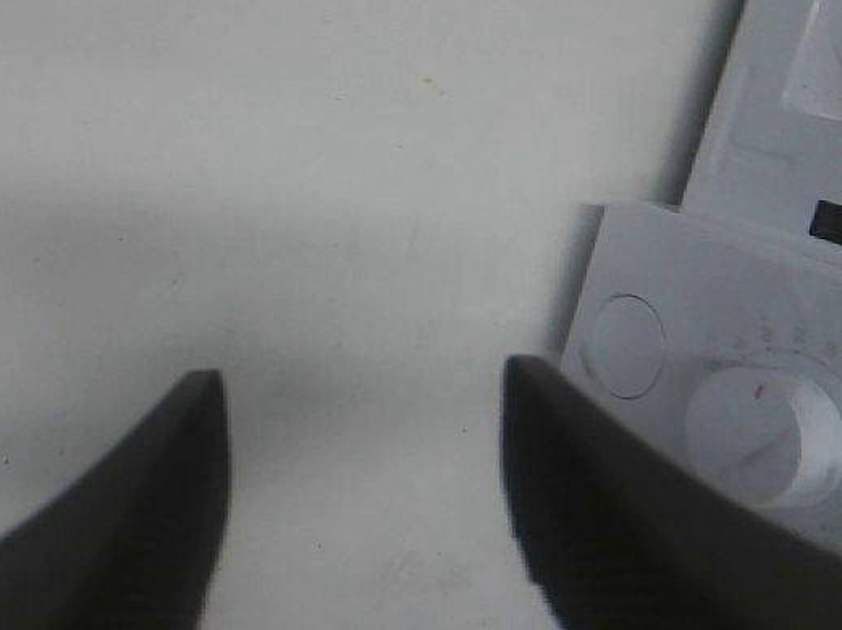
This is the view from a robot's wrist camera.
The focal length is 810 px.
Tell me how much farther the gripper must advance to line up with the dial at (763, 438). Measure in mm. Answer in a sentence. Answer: In the pointing direction, the distance still to close between the jaws and the dial at (763, 438) is 72 millimetres.
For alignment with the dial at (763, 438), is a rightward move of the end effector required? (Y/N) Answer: Y.
